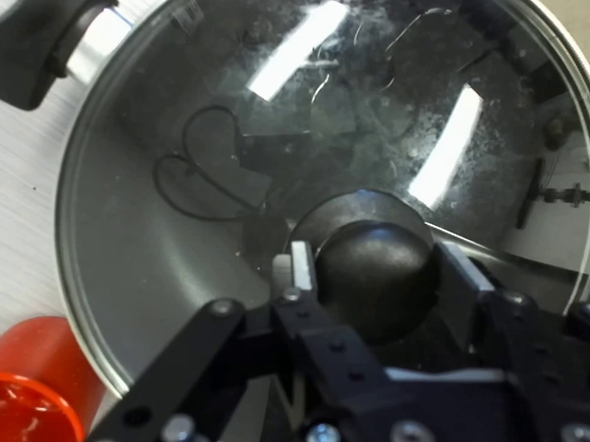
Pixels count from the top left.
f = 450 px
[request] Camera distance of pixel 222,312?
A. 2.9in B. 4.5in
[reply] B
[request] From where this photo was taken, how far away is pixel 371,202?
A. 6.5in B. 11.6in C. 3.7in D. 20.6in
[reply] A
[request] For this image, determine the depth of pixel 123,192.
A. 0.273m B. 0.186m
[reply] B
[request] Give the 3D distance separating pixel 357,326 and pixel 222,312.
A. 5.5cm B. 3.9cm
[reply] A
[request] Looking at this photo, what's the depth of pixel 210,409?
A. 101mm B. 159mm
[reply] A
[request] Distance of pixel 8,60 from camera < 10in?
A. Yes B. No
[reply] A
